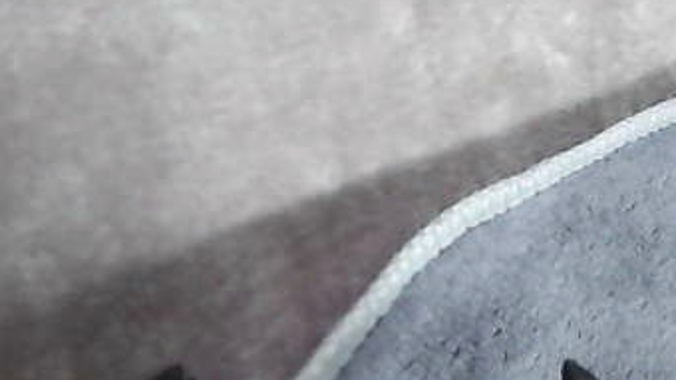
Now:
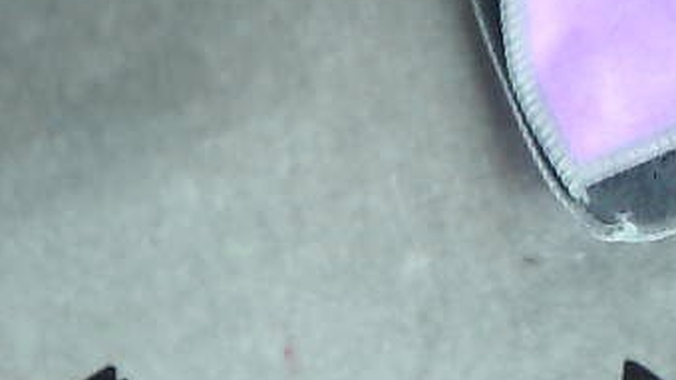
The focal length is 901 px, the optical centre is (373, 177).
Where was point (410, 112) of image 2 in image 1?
out of view
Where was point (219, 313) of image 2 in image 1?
out of view
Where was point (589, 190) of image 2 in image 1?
out of view
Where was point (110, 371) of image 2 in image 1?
on the gripper
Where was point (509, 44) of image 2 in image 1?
out of view
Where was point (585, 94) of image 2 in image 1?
out of view
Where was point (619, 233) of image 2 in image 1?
out of view
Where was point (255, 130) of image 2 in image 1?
out of view
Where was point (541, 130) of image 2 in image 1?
out of view
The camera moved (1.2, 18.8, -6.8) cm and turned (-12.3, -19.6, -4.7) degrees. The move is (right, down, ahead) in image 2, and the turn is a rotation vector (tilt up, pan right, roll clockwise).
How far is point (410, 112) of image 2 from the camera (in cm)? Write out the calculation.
Same point in image 1: out of view, so can't triangulate
Depth ≈ 22.7 cm
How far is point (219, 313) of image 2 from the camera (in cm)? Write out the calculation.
Same point in image 1: out of view, so can't triangulate
Depth ≈ 21.7 cm
